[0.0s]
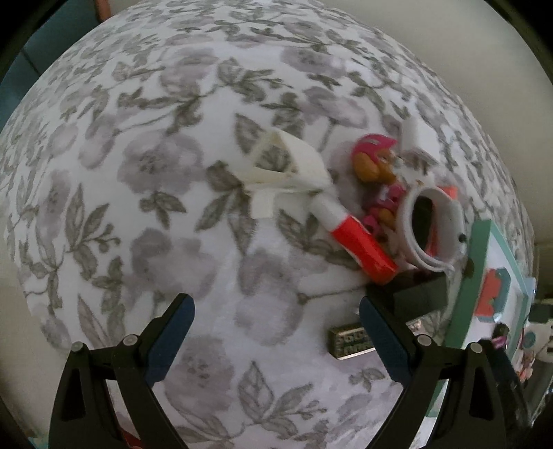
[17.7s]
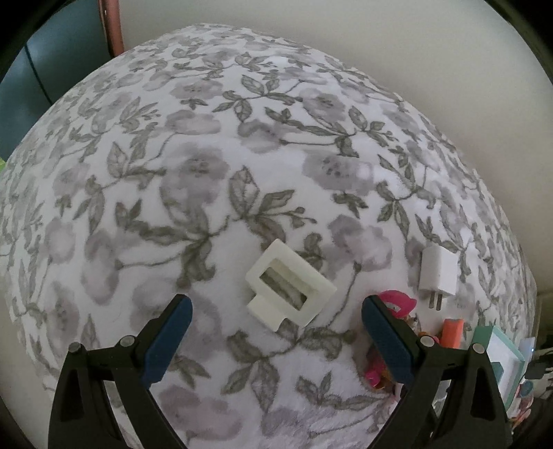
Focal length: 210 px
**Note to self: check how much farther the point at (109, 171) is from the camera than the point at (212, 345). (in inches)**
approx. 1.1 inches

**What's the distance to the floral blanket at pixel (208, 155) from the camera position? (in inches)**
approx. 6.9 inches

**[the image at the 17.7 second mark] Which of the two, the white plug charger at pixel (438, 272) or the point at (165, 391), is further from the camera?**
the white plug charger at pixel (438, 272)

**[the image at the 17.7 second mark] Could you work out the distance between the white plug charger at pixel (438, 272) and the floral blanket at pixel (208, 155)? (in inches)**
approx. 9.2 inches

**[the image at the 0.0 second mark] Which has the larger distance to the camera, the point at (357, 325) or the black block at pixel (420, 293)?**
the point at (357, 325)

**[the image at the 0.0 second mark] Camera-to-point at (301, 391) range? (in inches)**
approx. 5.0 inches

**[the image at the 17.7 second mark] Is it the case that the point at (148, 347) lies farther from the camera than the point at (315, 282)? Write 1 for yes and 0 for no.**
0

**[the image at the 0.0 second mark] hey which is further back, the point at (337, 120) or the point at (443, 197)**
the point at (337, 120)

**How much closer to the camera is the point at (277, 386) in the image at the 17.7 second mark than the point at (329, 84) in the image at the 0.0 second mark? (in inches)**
1.7 inches

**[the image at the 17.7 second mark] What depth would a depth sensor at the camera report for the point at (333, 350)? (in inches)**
approx. 5.5 inches

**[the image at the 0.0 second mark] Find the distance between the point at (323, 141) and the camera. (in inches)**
approx. 6.2 inches

